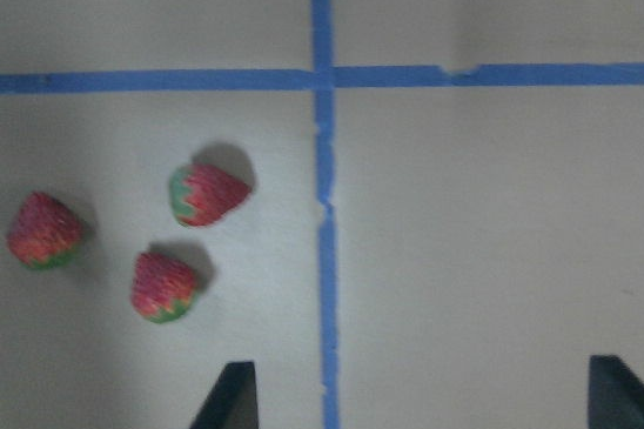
Query: Is the width of one of the strawberries above 70 millimetres?
Result: No
Query: Along the viewing direction, how far away is the strawberries in millimetres? Number only.
Result: 249
